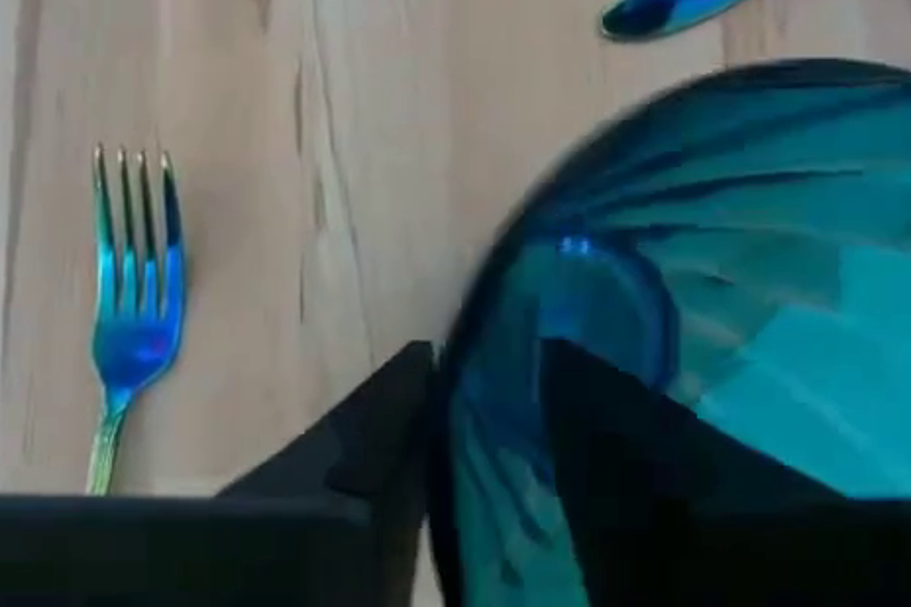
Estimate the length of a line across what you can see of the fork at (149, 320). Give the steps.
Real size ≈ 2.4 cm
Opposite edges: (95, 320), (183, 321)
Apparent size = √((183 - 95)² + (321 - 320)²) = 88 px
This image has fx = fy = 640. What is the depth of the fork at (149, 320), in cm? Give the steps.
Distance = focal length × real size / apparent size = 640 × 2.4 / 88 = 17.5 cm
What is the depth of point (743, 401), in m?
0.177
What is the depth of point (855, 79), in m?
0.195
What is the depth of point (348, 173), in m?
0.189
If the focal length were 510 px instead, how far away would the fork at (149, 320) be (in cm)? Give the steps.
Distance = focal length × real size / apparent size = 510 × 2.4 / 88 = 13.9 cm
